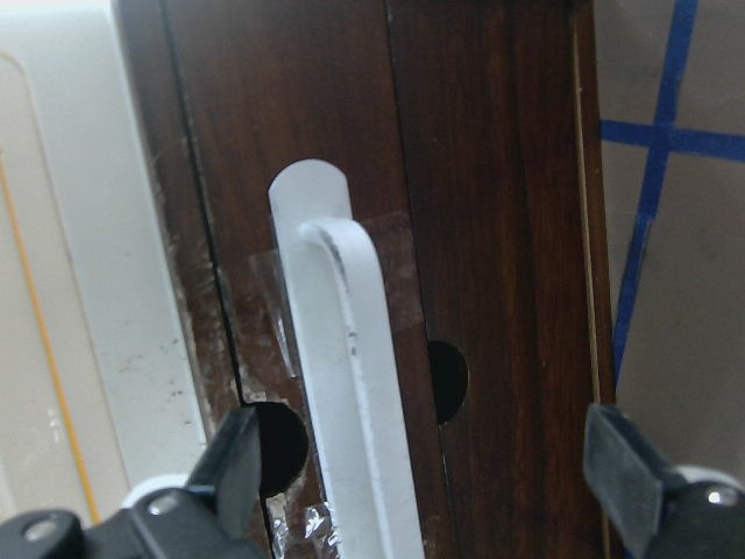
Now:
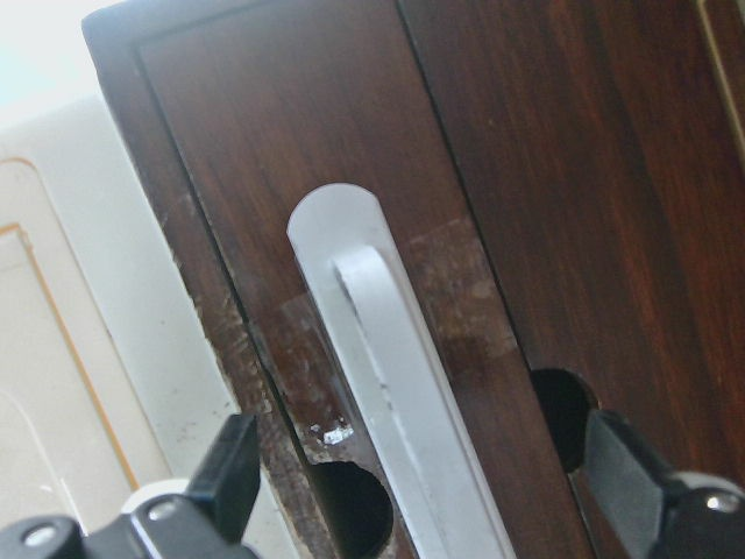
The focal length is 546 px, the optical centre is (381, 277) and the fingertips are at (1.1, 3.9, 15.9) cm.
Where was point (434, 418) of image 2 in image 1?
[384, 364]
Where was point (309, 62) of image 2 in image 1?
[311, 50]
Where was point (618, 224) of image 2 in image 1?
[503, 238]
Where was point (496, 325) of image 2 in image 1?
[411, 302]
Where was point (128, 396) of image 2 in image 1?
[77, 323]
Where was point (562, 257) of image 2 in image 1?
[464, 257]
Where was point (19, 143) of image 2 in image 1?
[10, 39]
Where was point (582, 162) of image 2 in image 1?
[489, 186]
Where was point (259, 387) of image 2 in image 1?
[215, 327]
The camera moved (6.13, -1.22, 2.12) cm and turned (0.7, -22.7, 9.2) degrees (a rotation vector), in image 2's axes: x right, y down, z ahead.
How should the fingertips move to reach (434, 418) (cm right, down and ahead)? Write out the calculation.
Same point in image 1: (384, 364)
Lens distortion: small
Corrected for the turn = (384, 364) rotated by (-0.7, 22.7, -9.2) degrees = (629, 359)
Shift in x = 629 − 434 = 195 px
Pixels from centre = 629 − 381 = 248 px
Depth = (focal length × move right − pixels from centre × move ahead) / shift = (546 × 6.13 − 248 × 2.12) / 195 = (3346.98 − 525.76) / 195 = 2821.22 / 195 = 14.5 cm
Right of the camera = (x − centre x) × depth / focal length = (434 − 381) × 14.5 / 546 = 1.4 cm
Down from the camera = (y − centre y) × depth / focal length = (418 − 277) × 14.5 / 546 = 3.7 cm
Offset = (right, down, depth) − fingertips = (1.4, 3.7, 14.5) − (1.1, 3.9, 15.9) = (0.3, -0.2, -1.4) cm
If I closed now, would that point be between the fingertips? yes
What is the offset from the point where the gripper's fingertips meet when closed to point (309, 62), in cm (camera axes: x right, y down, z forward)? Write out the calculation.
Same point in image 1: (311, 50)
Lens distortion: small
Corrected for the turn = (311, 50) rotated by (-0.7, 22.7, -9.2) degrees = (494, 51)
Shift in x = 494 − 309 = 185 px
Pixels from centre = 494 − 381 = 113 px
Depth = (focal length × move right − pixels from centre × move ahead) / shift = (546 × 6.13 − 113 × 2.12) / 185 = (3346.98 − 239.56) / 185 = 3107.42 / 185 = 16.8 cm
Right of the camera = (x − centre x) × depth / focal length = (309 − 381) × 16.8 / 546 = -2.2 cm
Down from the camera = (y − centre y) × depth / focal length = (62 − 277) × 16.8 / 546 = -6.6 cm
Offset = (right, down, depth) − fingertips = (-2.2, -6.6, 16.8) − (1.1, 3.9, 15.9) = (-3.3, -10.5, 0.9) cm
If I closed now, would that point be between the fingertips? no
